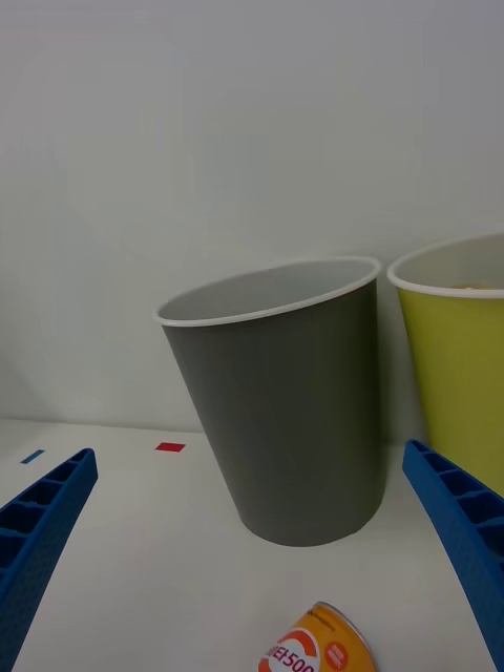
Is the gray bin at (285, 404) more than 7.5 inches from where the picture was taken? True or false?
=> true
Which one is deeper in the image, the spot at (67, 385) or the spot at (236, 278)?
=> the spot at (67, 385)
Quick check: how far is the spot at (236, 278) from the gray bin at (285, 404) (inches)?
=> 7.3 inches
At what distance from the camera does the spot at (294, 534) appear (inches)?
=> 14.8 inches
Can you measure the spot at (318, 61) to the spot at (292, 161) (inches)?
=> 3.4 inches
